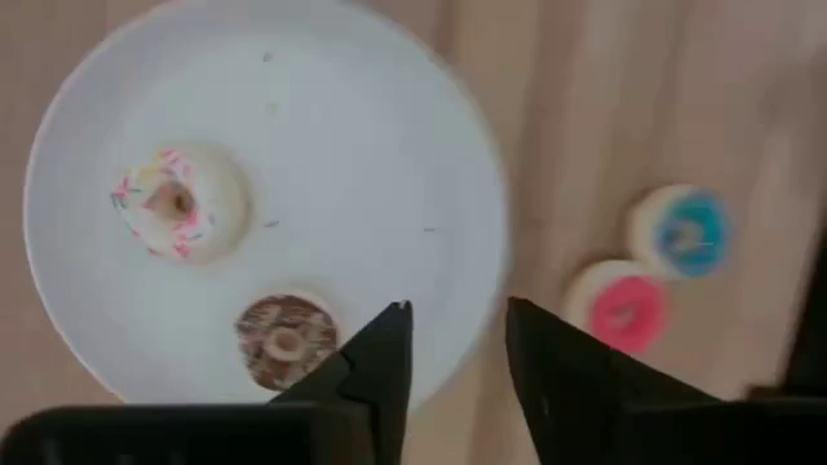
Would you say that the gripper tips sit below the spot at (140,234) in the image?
Yes
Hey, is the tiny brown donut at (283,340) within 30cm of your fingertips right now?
Yes
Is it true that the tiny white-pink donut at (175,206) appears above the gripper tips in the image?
Yes
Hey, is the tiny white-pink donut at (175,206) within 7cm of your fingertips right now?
No
